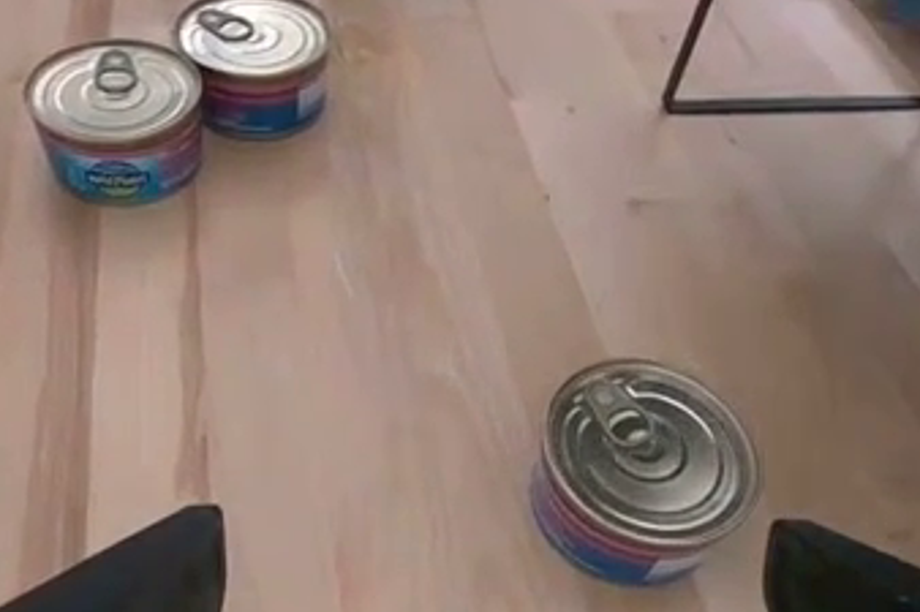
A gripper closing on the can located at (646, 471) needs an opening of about 9 centimeters.
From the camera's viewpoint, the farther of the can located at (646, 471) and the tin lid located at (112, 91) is the tin lid.
